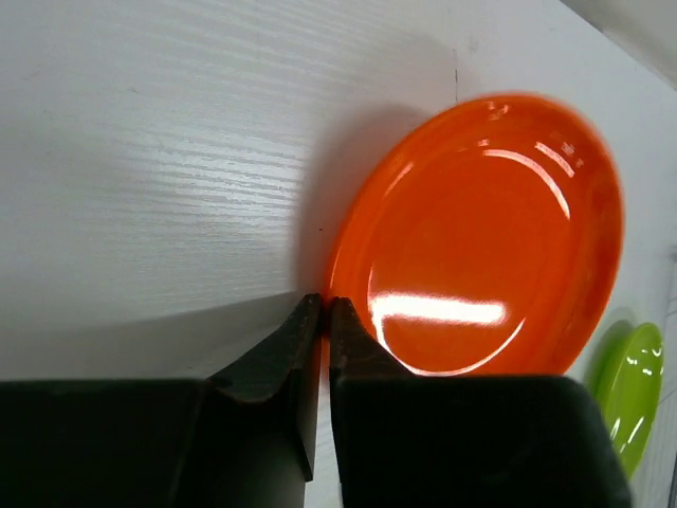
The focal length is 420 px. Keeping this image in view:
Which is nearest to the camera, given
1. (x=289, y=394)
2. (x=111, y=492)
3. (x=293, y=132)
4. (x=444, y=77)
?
(x=111, y=492)

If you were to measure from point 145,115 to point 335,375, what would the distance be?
0.08m

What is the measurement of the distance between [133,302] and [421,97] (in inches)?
5.30

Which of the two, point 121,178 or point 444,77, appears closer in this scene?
point 121,178

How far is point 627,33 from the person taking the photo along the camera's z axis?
0.963ft

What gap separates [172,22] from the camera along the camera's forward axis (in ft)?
0.36

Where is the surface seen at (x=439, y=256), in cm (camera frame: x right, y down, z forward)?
(4.2, -0.2, 17.6)

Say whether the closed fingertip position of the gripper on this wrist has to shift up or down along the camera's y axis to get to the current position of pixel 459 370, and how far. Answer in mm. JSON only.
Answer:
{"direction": "down", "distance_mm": 36}

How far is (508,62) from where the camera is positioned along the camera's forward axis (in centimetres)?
20.9

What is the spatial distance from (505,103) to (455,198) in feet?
0.14

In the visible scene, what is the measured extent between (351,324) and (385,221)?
0.06 meters

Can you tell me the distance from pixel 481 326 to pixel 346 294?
0.276 ft

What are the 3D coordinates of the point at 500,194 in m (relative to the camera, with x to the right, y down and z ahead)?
(0.073, -0.030, 0.188)

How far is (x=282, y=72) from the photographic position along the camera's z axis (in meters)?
0.13

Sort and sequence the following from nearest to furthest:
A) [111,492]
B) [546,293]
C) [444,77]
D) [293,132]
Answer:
[111,492] → [293,132] → [444,77] → [546,293]

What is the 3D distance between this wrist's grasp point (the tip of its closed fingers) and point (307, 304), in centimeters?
1.7

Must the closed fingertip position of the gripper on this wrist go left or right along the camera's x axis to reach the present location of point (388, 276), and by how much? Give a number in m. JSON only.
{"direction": "right", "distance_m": 0.024}

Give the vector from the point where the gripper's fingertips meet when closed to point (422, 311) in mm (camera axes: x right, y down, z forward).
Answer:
(40, 6, 27)

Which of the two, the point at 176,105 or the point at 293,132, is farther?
the point at 293,132

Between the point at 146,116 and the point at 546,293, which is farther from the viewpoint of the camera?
the point at 546,293

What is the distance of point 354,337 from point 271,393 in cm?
4.0

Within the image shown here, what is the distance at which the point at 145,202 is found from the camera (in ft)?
0.37

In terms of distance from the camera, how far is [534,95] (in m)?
0.23

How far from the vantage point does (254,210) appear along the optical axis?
13.2cm

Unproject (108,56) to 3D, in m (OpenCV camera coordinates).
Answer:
(-0.058, -0.051, 0.102)

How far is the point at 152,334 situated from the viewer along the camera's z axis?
0.12 m

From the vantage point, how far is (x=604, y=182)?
8.36 inches
